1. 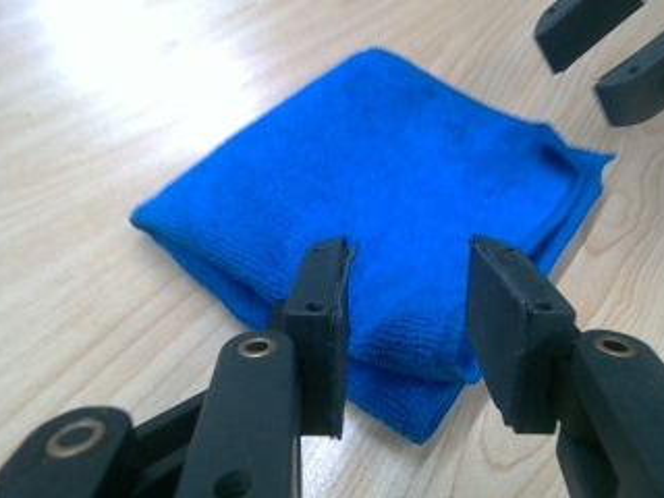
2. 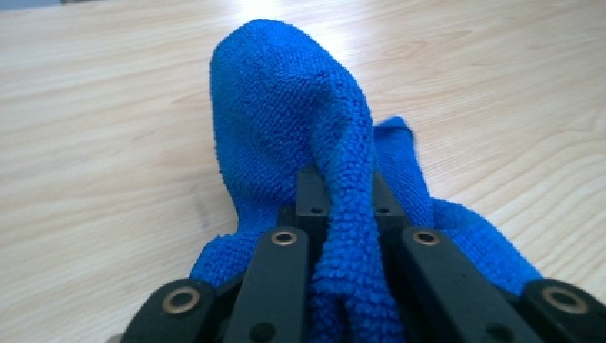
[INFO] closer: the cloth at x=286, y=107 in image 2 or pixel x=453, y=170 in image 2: The cloth at x=286, y=107 in image 2.
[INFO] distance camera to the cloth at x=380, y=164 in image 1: 19.9 cm.
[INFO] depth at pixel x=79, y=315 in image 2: 13.8 cm.
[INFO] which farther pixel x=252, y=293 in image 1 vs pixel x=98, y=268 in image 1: Pixel x=98, y=268 in image 1.
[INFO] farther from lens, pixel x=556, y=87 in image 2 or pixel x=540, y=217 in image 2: Pixel x=556, y=87 in image 2.
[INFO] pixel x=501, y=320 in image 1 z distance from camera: 8.2 cm.
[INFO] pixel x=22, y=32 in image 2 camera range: 26.4 cm.
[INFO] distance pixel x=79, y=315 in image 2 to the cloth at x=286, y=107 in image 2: 13.1 cm.
